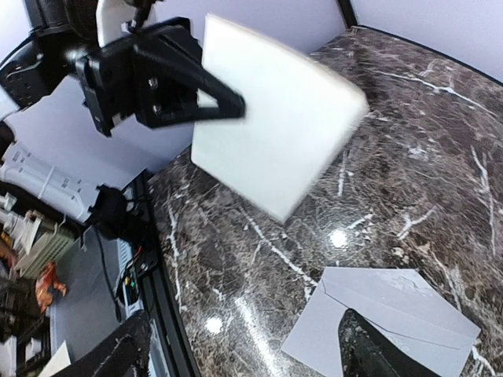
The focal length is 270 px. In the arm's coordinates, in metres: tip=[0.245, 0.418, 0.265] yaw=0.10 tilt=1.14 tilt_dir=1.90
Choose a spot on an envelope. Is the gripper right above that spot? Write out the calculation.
Envelope: at (394, 298)
Where the gripper would land: (341, 342)
Error right in the picture: about 0.072 m
Error up in the picture: about 0.041 m
Picture right, in the arm's axes = (cos(yaw), sin(yaw)) = (cos(0.10), sin(0.10)) = (0.995, 0.100)
Picture up, in the arm's axes = (-sin(yaw), cos(yaw)) = (-0.100, 0.995)
Move = error right * picture right + error up * picture up = 0.072 * (0.995, 0.100) + 0.041 * (-0.100, 0.995) = (0.068, 0.048) m
New position = tip + move = (0.245, 0.418) + (0.068, 0.048) = (0.313, 0.466) m
Distance to move = sqrt(0.068^2 + 0.048^2) = 0.083 m
Lined up (within 0.02 m)? 0.083 >= 0.02, so no
